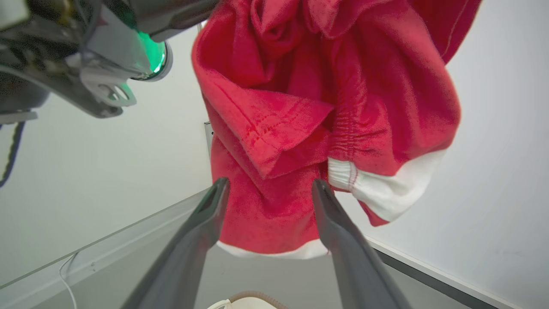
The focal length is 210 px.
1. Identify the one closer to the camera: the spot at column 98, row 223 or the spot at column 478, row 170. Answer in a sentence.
Looking at the spot at column 98, row 223 and the spot at column 478, row 170, what sits nearer the lens is the spot at column 478, row 170.
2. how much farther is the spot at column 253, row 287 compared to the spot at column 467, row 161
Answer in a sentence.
From the camera, the spot at column 253, row 287 is more distant than the spot at column 467, row 161 by 19.0 cm.
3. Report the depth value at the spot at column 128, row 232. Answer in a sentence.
Along the camera's viewing axis, the spot at column 128, row 232 is 70.1 cm out.
